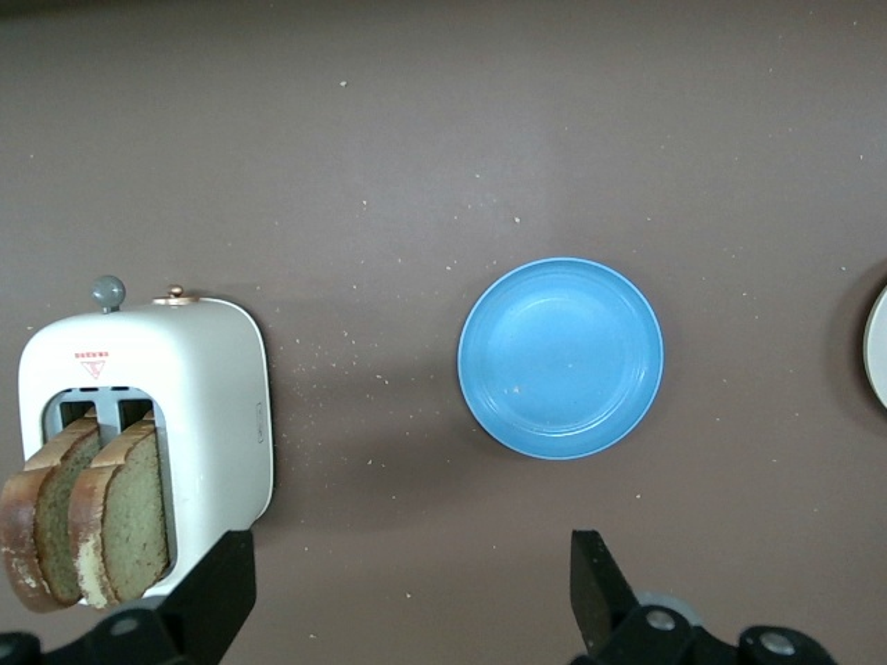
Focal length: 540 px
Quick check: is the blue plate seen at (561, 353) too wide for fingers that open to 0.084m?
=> yes
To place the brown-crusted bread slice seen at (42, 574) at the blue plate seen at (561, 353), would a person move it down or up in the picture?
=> up
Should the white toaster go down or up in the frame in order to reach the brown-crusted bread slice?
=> down
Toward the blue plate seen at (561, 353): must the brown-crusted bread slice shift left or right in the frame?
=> right
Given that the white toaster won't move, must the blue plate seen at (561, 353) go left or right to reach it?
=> left
